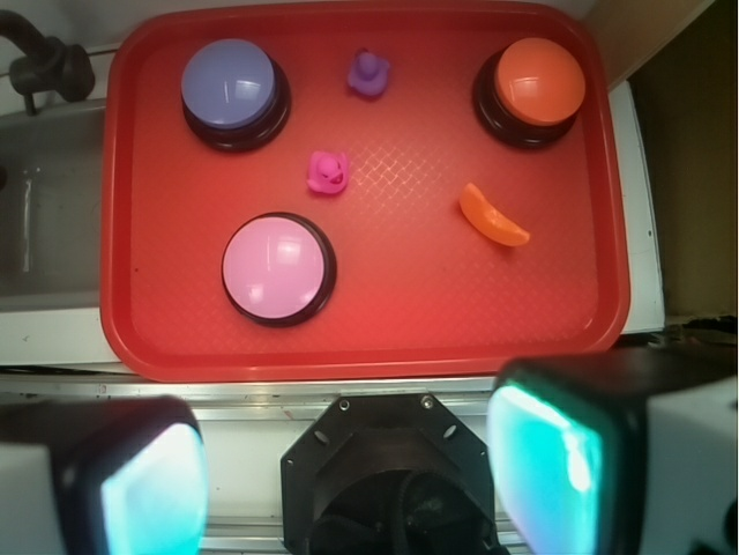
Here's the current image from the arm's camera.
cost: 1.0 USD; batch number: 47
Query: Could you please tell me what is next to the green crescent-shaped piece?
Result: The crescent-shaped piece is actually orange, not green, and the orange button is the nearest button to it.
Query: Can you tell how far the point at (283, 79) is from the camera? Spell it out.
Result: two hundred ninety-nine millimetres
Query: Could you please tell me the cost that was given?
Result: The cost given is 1.0 USD.
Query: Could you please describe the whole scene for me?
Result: A red tray sits next to a grey sink, seen from above, with three round push buttons, two small duck-like toys and an orange crescent-shaped piece on it. Along the bottom of the view are a dark mechanical part and two gripper fingers with glowing blue-green pads.
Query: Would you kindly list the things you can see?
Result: Tray, three buttons, two small toys, orange crescent, sink, faucet, gripper fingers
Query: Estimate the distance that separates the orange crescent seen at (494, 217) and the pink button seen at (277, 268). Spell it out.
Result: one hundred sixty-seven millimetres
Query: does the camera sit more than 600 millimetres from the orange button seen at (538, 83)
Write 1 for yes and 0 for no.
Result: 0
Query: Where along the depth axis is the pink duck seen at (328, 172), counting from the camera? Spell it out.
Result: two hundred eighty-six millimetres
